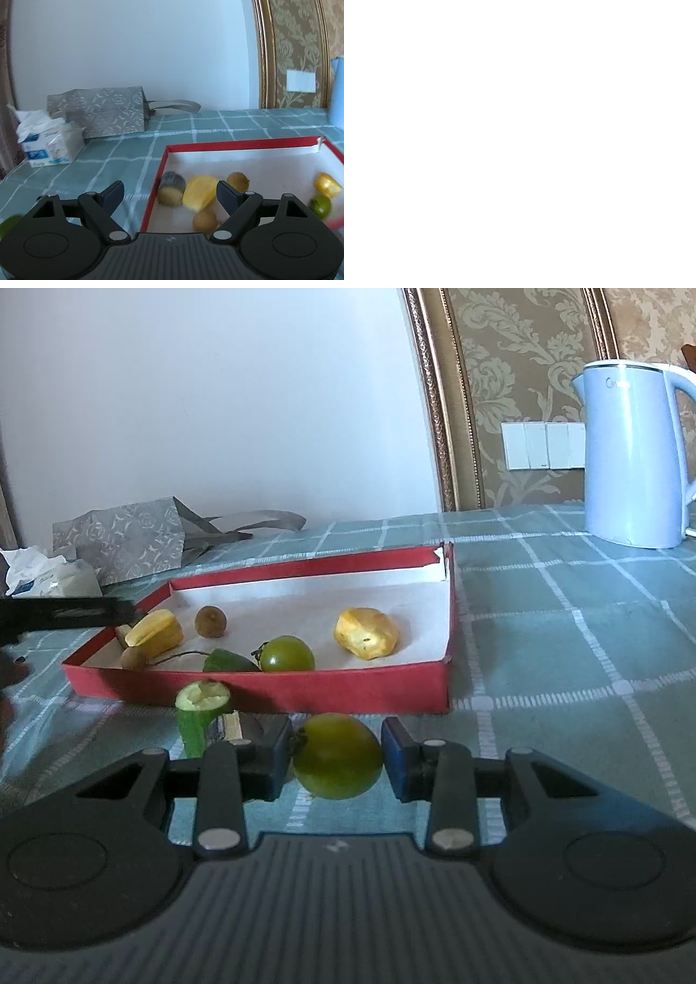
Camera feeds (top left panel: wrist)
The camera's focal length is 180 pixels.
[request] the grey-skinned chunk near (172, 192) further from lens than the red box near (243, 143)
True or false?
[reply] false
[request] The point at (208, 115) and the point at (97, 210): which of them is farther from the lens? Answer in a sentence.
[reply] My answer is the point at (208, 115).
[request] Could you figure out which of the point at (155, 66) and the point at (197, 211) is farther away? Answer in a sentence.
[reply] The point at (155, 66) is farther.
